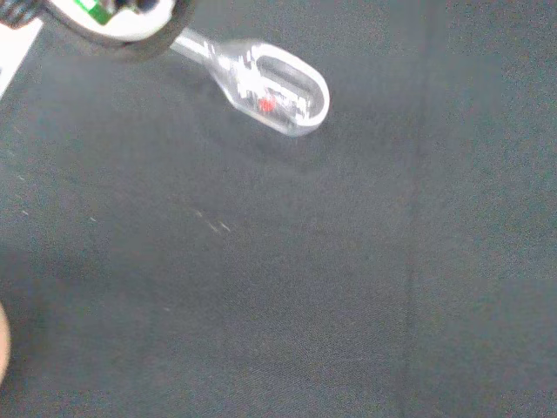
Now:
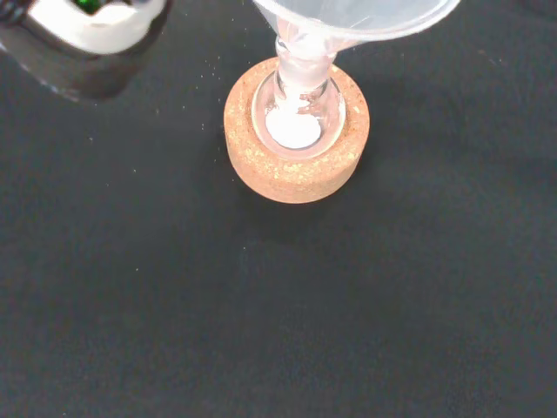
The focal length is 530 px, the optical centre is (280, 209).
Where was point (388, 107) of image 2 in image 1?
[61, 296]
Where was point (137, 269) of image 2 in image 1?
out of view
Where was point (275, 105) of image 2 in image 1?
out of view
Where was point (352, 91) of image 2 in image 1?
out of view
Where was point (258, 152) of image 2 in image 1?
out of view
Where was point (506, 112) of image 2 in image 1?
[220, 297]
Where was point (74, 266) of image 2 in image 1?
out of view
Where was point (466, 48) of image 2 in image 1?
[180, 210]
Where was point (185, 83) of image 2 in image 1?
out of view
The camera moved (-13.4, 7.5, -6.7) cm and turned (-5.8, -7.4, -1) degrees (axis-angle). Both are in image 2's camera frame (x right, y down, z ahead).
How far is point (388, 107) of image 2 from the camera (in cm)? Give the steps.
Match in image 1: (61, 296)
Lens distortion: small
Without the rotation = (61, 296) rotated by (5.8, 7.4, 1) degrees = (138, 236)
Parallax in x = 138 - 388 = -250 px
Pixels from centre = 138 - 280 = -142 px
Depth = (focal length * move right - pixels from centre * move ahead) / parallax = (530 * (-13.4) - (-142) * (-6.7)) / (-250) = (-7102 - 951.4) / (-250) = -8053.4 / (-250) = 32.2 cm
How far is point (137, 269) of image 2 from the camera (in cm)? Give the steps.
Match in image 1: out of view, so can't triangulate
Depth by eye ≈ 28.5 cm
